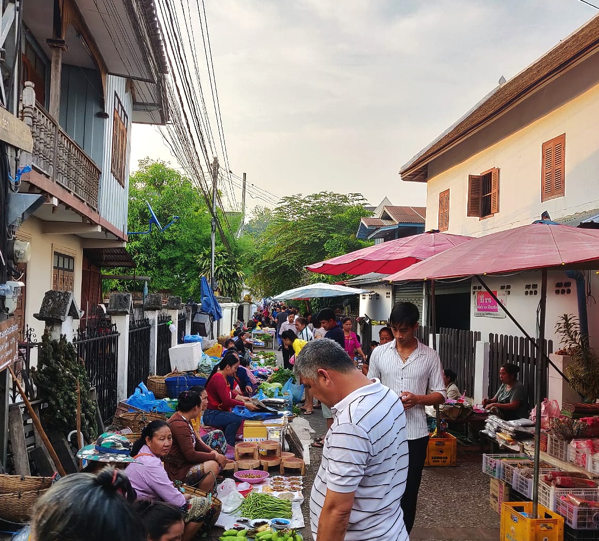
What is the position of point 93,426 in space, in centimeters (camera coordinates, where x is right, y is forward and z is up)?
(-237, 631, -179)

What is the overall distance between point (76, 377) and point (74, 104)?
24.4 feet

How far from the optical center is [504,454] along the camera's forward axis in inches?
240

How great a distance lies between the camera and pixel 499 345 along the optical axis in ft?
35.1

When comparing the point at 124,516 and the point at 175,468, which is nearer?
the point at 124,516

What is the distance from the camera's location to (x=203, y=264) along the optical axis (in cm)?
2880

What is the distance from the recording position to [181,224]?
30114mm

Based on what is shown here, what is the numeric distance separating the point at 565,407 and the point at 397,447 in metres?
4.70

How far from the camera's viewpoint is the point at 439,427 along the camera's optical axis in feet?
25.0

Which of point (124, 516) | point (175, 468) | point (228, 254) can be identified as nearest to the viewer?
point (124, 516)

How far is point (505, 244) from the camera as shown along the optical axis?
463 cm

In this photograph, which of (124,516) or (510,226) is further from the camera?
(510,226)

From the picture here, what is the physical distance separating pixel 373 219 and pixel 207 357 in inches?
627

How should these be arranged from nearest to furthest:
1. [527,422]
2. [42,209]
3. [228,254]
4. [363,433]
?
[363,433]
[527,422]
[42,209]
[228,254]

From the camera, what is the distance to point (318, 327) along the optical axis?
1620 cm

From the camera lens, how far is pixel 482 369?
11.0 metres

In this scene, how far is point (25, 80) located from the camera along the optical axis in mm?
9819

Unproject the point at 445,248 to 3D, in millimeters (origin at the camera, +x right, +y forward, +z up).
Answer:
(2134, 7985, 325)

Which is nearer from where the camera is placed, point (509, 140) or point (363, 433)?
point (363, 433)

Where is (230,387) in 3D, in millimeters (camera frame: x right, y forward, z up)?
(-1124, 8922, -1904)

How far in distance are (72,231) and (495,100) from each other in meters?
9.53

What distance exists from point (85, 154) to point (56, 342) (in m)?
5.17

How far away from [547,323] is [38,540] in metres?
9.27
